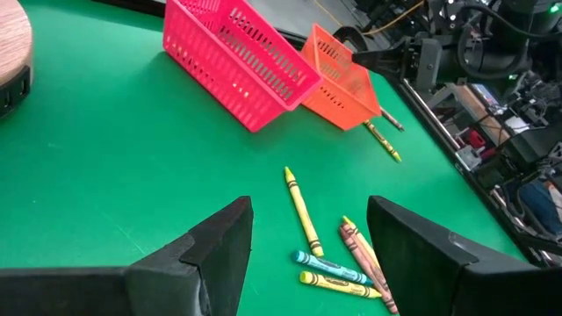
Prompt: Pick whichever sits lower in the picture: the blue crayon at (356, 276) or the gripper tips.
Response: In the picture, the blue crayon at (356, 276) appears lower than the gripper tips.

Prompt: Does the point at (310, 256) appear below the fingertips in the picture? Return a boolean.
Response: True.

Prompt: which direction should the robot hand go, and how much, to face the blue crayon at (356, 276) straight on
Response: 5.3 centimetres right and 12.5 centimetres down, then it's aligned.

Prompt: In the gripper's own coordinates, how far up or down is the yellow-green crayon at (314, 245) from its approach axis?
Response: The up/down move of the end effector in its own frame that lines it up with the yellow-green crayon at (314, 245) is 9.5 centimetres down.

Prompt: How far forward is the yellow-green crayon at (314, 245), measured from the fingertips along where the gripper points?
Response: Around 10.5 centimetres forward.

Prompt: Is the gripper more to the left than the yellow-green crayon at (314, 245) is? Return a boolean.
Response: True

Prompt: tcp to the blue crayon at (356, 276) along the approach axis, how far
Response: 10.2 centimetres along the approach axis.

